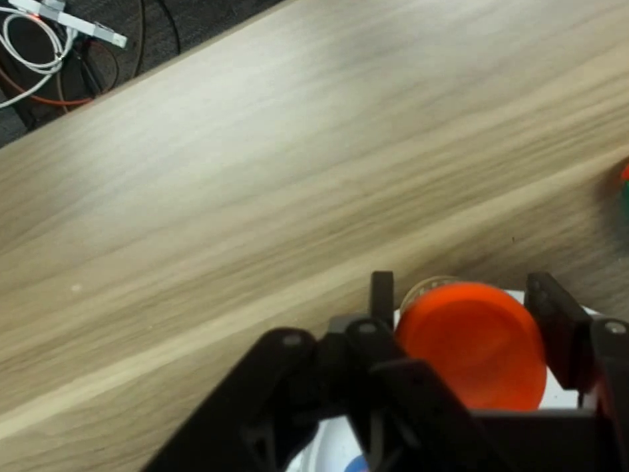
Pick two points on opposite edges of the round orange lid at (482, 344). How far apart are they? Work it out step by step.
True span ~ 4.9 cm
Endpoints: (424, 293), (542, 397)
Span in the image = sqrt((542 - 424)**2 + (397 - 293)**2) = 157 px
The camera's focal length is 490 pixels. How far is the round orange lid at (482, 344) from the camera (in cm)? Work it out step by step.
Depth = focal length * true span / span in the image = 490 * 4.9 / 157 = 15.3 cm
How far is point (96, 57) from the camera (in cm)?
124.0
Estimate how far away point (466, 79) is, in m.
0.222
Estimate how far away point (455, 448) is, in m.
0.076
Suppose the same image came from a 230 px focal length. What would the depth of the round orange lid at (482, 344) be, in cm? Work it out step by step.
Depth = focal length * true span / span in the image = 230 * 4.9 / 157 = 7.2 cm
